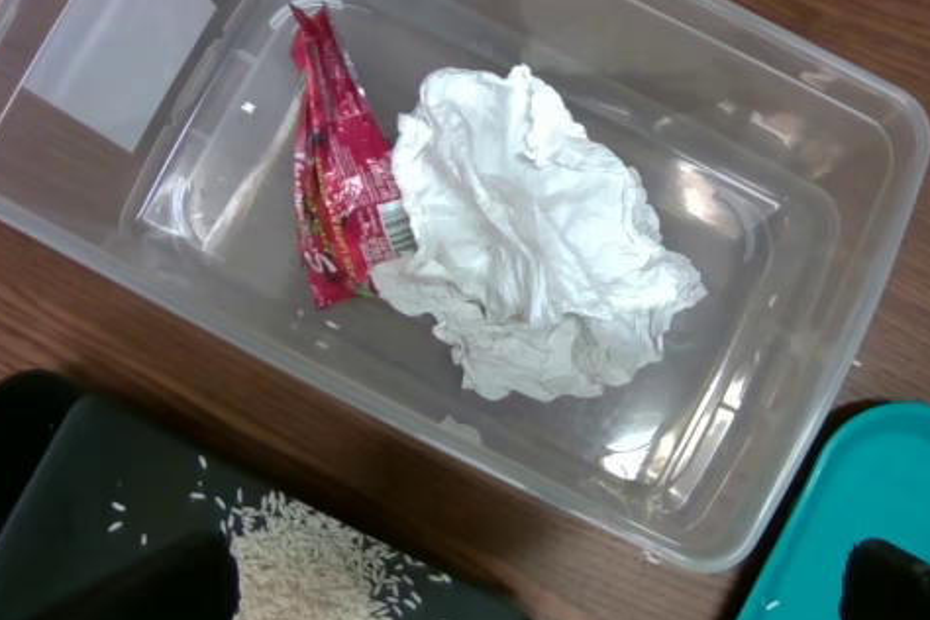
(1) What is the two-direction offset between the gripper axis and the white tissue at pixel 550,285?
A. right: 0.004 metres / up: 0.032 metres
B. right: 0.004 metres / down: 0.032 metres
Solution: B. right: 0.004 metres / down: 0.032 metres
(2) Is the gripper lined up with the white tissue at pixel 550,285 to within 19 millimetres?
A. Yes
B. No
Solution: B. No
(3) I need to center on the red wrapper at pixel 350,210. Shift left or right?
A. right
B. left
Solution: B. left
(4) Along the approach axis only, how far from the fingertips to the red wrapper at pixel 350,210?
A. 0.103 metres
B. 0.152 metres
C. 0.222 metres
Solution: C. 0.222 metres
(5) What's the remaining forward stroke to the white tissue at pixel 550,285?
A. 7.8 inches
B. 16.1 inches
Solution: A. 7.8 inches
